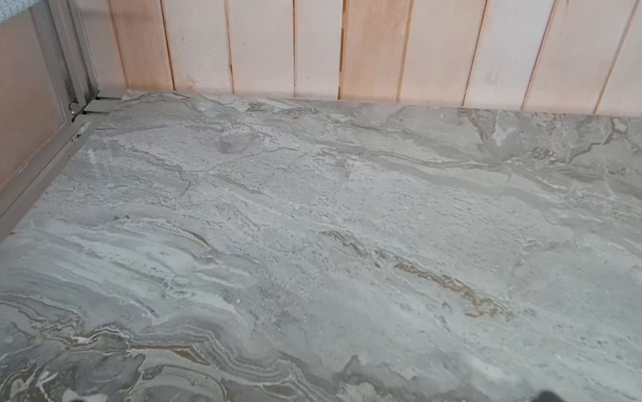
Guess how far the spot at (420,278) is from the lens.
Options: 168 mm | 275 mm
275 mm
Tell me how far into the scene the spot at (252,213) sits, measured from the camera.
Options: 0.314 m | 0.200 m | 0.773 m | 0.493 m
0.314 m
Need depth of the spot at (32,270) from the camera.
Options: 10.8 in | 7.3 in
10.8 in
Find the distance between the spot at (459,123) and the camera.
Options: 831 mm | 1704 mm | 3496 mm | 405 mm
405 mm
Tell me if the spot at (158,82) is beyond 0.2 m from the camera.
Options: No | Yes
Yes
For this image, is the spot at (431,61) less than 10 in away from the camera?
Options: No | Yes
No
